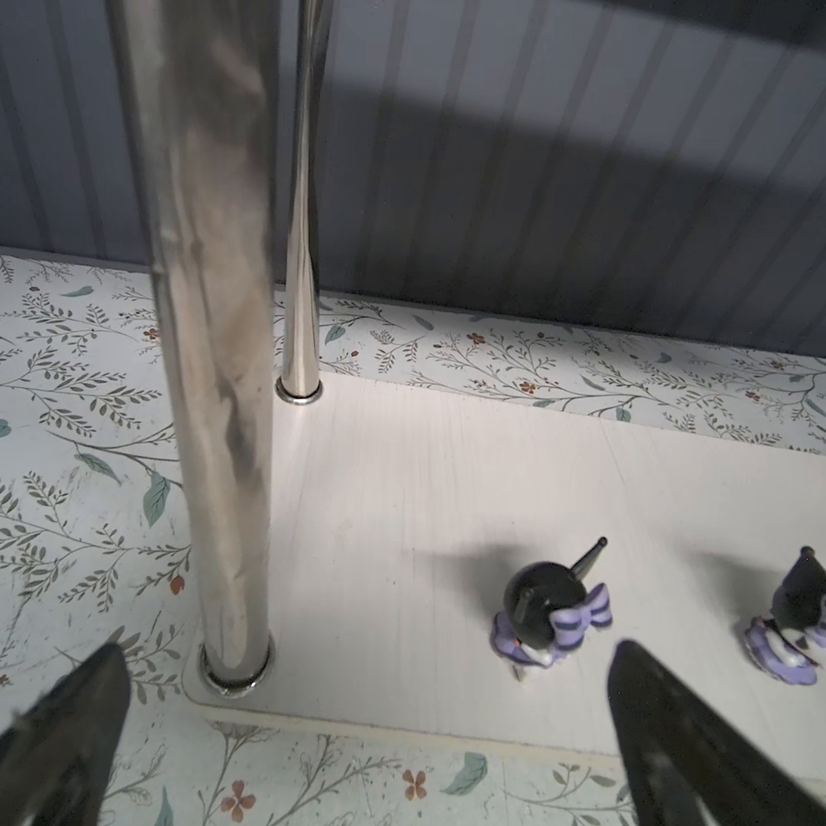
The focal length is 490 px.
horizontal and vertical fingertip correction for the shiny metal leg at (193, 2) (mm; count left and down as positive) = [21, -100]
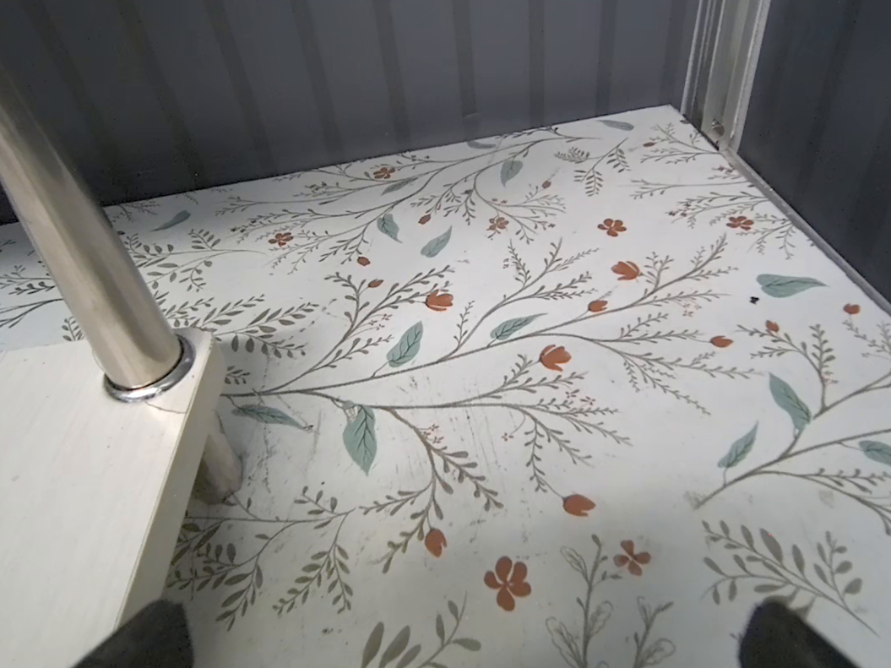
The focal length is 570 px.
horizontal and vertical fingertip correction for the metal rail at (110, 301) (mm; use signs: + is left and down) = [108, -9]
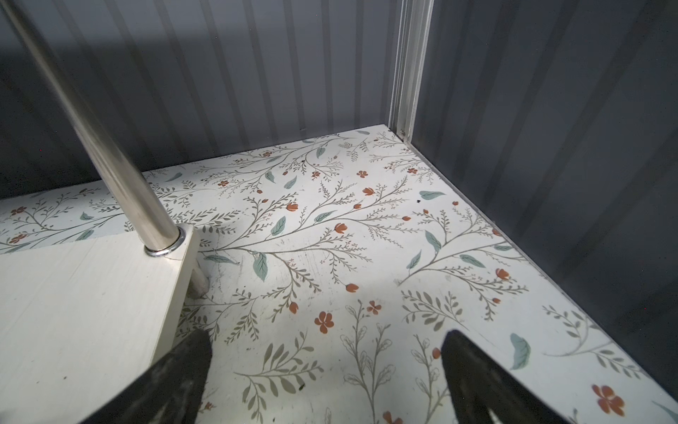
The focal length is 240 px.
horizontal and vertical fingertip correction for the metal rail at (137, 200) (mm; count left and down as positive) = [127, -17]
